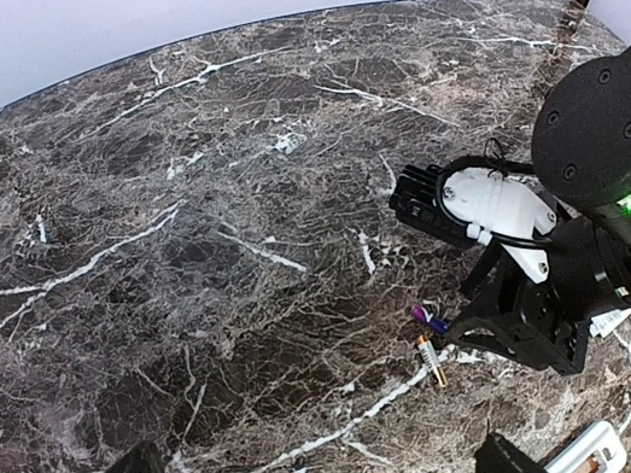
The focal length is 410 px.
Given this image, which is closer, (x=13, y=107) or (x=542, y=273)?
(x=542, y=273)

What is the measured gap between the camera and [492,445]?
8.5 cm

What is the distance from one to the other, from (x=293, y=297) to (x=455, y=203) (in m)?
0.166

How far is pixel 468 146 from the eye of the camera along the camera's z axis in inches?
16.21

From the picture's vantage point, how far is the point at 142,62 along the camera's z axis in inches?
19.12

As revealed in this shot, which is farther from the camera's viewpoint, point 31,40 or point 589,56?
point 589,56

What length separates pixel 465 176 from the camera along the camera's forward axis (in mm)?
212

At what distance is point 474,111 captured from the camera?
44.2 cm

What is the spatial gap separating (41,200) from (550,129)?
0.448 m

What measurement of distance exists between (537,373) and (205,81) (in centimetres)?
46.2

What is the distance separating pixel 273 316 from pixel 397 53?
0.372 meters

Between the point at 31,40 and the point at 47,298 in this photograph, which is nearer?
the point at 47,298

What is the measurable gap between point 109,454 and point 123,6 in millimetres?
524

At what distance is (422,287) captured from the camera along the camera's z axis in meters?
0.331

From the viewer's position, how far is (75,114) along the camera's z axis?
0.440 metres

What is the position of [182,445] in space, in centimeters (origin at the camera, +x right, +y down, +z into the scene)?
(-9.7, 15.2, 26.5)

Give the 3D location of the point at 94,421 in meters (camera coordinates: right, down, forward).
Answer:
(-0.172, 0.144, 0.269)

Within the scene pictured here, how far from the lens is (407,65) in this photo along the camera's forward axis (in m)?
0.480

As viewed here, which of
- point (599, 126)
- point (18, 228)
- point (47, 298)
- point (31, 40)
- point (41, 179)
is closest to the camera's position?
point (599, 126)

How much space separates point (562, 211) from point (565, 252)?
0.060 m

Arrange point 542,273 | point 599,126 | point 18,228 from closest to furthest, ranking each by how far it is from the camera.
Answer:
point 599,126
point 542,273
point 18,228

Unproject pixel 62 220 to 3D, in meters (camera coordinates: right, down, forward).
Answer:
(-0.253, -0.017, 0.361)

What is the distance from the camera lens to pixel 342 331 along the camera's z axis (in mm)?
312
